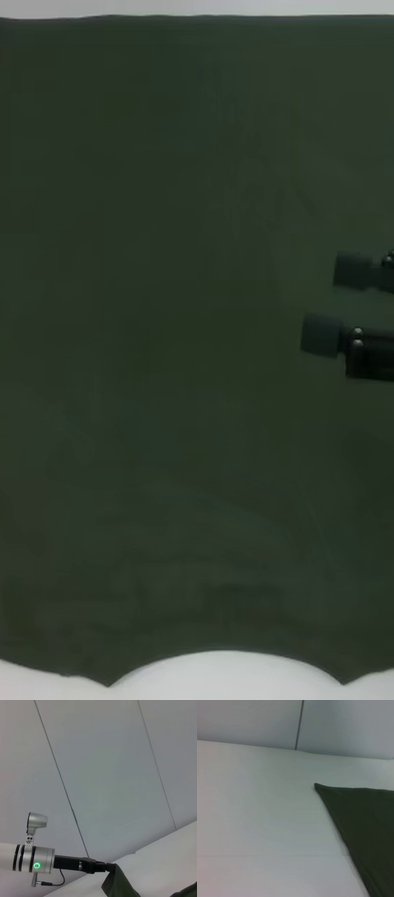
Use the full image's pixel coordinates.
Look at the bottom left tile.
Query: Measure how far the point at [140, 853] and the point at [128, 874] are from each other. Give it in centimetres.
Result: My estimate is 14.6 cm.
Query: depth from camera for the point at [55, 775]
Give it in centimetres.
Result: It's 84.0 cm away.
Query: Tell which is farther away: the point at [140, 853] or the point at [163, 877].
Result: The point at [140, 853] is further.
Query: So how far is the point at [55, 775] from the point at [47, 810], in centimetres?
Result: It comes to 12.1 cm.
Query: At what distance from the camera does the point at [128, 874] appear, in centimetres?
Result: Its depth is about 75.1 cm.
Query: If I'm looking through this camera, how far away is the point at [20, 779], in centimetres?
Result: I'd estimate 79.8 cm.
Query: Distance of the point at [2, 878] from the lens, in centimetres?
Result: It's 78.3 cm away.
